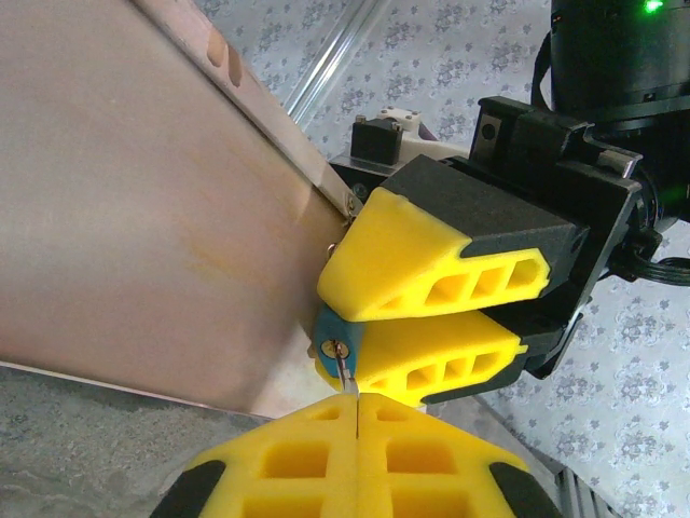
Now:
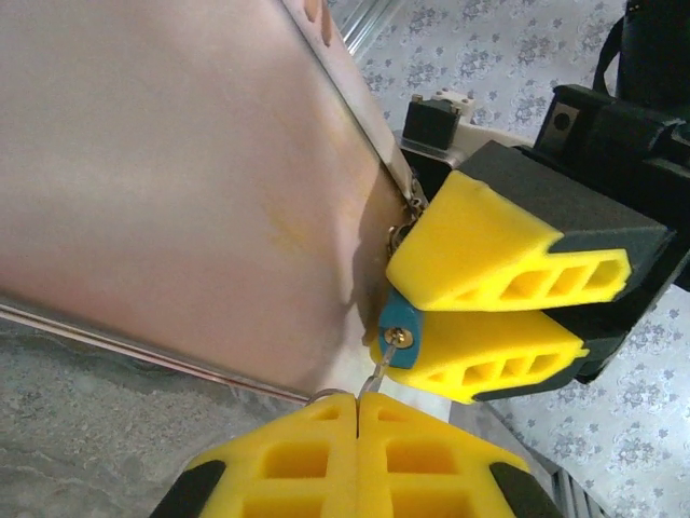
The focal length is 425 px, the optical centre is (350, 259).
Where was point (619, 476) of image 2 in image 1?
[624, 471]
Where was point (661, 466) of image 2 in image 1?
[665, 459]
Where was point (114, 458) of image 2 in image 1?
[100, 473]
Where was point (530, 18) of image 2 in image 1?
[501, 26]
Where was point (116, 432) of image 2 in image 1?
[102, 449]
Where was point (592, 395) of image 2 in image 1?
[590, 391]
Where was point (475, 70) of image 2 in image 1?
[452, 79]
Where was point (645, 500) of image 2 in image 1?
[651, 494]
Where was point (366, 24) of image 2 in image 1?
[343, 42]
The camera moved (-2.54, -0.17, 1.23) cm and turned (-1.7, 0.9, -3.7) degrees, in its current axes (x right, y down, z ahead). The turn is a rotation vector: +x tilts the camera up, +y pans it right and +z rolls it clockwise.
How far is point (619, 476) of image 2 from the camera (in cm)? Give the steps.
Same point in image 1: (624, 471)
Lens distortion: small
With the camera's turn undone = (624, 471) rotated by (1.7, -0.9, 3.7) degrees = (597, 470)
Shift in x = 597 - 619 = -22 px
Pixels from centre = 597 - 350 = 247 px
Depth = (focal length · move right - pixels from centre · move ahead) / shift = (425 · (-2.54) - 247 · 1.23) / (-22) = (-1079.5 - 303.81) / (-22) = -1383.31 / (-22) = 62.9 cm
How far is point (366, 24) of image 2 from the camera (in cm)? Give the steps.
Same point in image 1: (343, 42)
Lens distortion: small
With the camera's turn undone = (343, 42) rotated by (1.7, -0.9, 3.7) degrees = (351, 26)
Shift in x = 351 - 366 = -15 px
Pixels from centre = 351 - 350 = 1 px
Depth = (focal length · move right - pixels from centre · move ahead) / shift = (425 · (-2.54) - 1 · 1.23) / (-15) = (-1079.5 - 1.23) / (-15) = -1080.73 / (-15) = 72.0 cm
